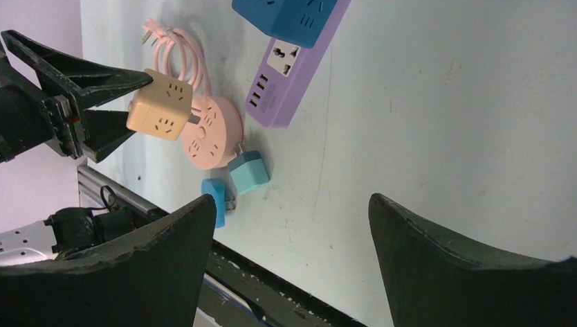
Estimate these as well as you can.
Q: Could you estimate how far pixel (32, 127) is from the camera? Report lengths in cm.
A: 26.9 centimetres
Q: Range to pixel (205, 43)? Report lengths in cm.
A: 42.4 centimetres
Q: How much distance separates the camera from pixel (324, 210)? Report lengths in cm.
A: 33.4 centimetres
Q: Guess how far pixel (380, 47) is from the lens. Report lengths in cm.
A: 27.4 centimetres
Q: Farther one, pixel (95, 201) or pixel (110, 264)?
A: Pixel (95, 201)
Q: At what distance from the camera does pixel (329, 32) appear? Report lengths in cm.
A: 29.2 centimetres
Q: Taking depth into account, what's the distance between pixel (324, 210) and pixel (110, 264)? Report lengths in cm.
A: 27.9 centimetres
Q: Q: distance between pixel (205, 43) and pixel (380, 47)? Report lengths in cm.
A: 26.2 centimetres
